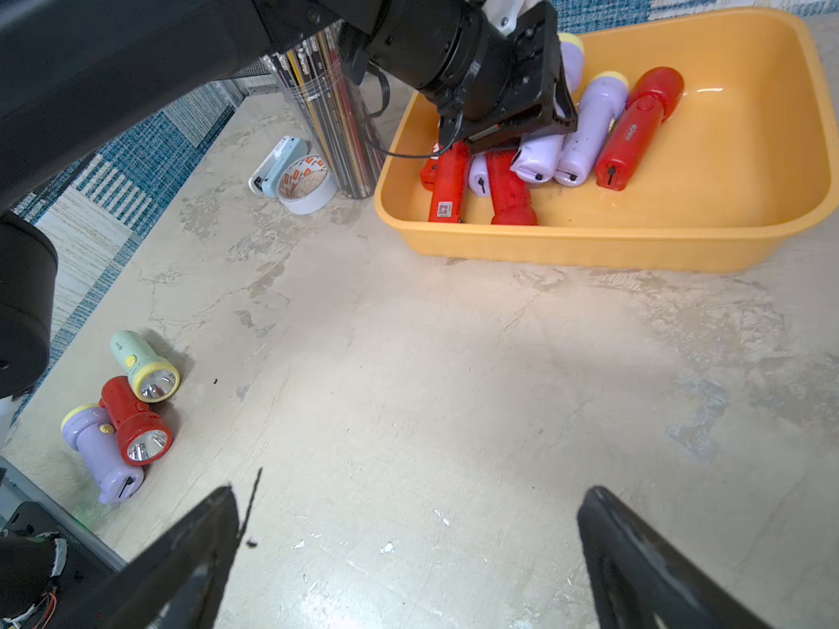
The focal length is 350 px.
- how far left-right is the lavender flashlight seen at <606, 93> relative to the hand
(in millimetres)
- Right 203 mm.
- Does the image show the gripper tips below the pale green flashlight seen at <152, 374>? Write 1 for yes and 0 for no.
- 1.
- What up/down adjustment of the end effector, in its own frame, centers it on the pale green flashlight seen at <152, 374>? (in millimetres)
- Down 157 mm.
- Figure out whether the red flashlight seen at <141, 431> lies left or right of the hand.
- Left.
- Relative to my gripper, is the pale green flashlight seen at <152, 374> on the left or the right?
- Left.
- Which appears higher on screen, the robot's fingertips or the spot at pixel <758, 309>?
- The spot at pixel <758, 309>.
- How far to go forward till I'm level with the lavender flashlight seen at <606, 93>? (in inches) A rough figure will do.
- 14 in.
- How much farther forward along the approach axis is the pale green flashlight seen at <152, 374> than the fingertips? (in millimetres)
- 273 mm.
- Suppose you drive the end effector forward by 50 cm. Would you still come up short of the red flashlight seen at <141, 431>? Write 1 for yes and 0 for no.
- 0
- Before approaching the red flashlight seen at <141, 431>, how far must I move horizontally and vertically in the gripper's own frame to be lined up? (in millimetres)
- Left 285 mm and down 183 mm.
